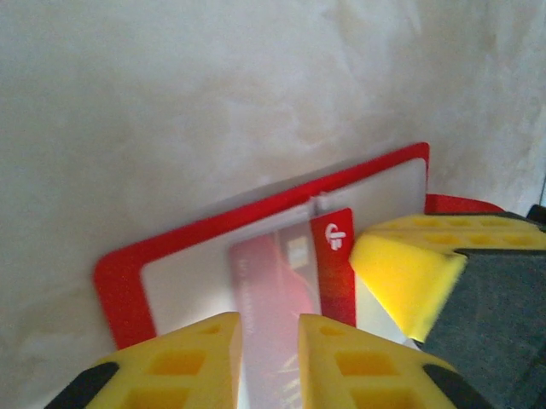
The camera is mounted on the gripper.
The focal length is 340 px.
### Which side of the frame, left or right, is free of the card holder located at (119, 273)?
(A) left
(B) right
(B)

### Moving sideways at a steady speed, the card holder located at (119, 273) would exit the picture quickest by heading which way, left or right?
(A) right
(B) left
(B)

